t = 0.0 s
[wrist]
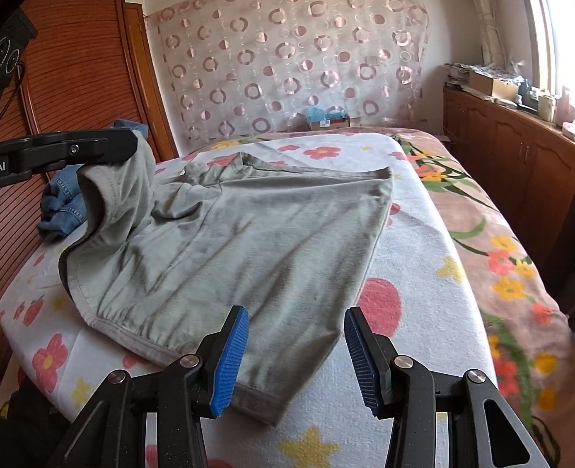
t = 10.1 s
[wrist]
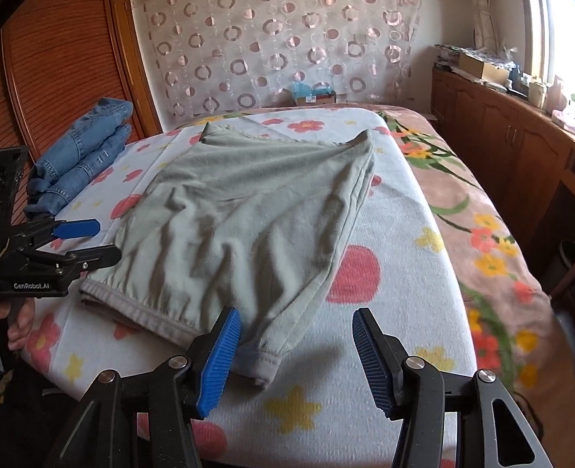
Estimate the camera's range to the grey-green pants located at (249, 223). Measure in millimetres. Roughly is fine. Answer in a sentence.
The grey-green pants located at (249, 223) are at a depth of 214 mm.
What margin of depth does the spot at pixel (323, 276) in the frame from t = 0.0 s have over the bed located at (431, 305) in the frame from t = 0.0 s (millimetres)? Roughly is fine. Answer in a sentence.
Taking the bed located at (431, 305) in the frame from t = 0.0 s as the reference, the spot at pixel (323, 276) in the frame from t = 0.0 s is farther away by 39 mm.
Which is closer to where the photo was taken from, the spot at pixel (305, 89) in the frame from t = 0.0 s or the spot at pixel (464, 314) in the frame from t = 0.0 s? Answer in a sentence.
From the camera's viewpoint, the closer of the spot at pixel (305, 89) in the frame from t = 0.0 s and the spot at pixel (464, 314) in the frame from t = 0.0 s is the spot at pixel (464, 314) in the frame from t = 0.0 s.
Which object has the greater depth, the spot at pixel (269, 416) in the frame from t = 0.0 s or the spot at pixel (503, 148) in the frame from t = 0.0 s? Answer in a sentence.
Of the two, the spot at pixel (269, 416) in the frame from t = 0.0 s and the spot at pixel (503, 148) in the frame from t = 0.0 s, the farther is the spot at pixel (503, 148) in the frame from t = 0.0 s.
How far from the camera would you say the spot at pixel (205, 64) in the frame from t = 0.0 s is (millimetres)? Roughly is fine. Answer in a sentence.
In camera coordinates, the spot at pixel (205, 64) in the frame from t = 0.0 s has a depth of 1839 mm.
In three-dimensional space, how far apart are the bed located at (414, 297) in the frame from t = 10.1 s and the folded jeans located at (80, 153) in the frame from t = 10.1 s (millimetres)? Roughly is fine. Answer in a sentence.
Taking depth into account, the bed located at (414, 297) in the frame from t = 10.1 s and the folded jeans located at (80, 153) in the frame from t = 10.1 s are 573 mm apart.
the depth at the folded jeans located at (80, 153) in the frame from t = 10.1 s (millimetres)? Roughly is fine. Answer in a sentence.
The folded jeans located at (80, 153) in the frame from t = 10.1 s lies at roughly 381 mm from the camera.
